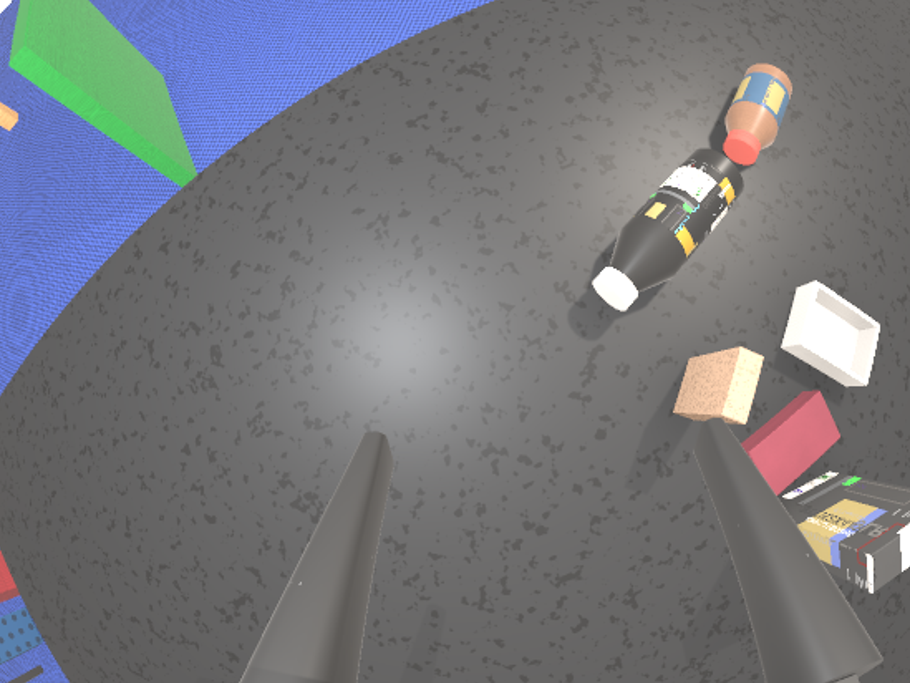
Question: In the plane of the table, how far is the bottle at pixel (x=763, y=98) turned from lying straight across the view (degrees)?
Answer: 59

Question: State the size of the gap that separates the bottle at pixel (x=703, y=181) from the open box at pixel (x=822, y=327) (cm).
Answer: 9.1

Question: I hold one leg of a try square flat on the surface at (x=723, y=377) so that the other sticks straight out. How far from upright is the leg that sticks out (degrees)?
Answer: 90

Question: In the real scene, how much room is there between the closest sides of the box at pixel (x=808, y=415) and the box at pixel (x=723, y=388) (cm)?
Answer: 4.4

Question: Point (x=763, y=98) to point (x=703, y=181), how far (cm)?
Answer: 12.0

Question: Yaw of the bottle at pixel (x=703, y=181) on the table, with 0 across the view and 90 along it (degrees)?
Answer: 47

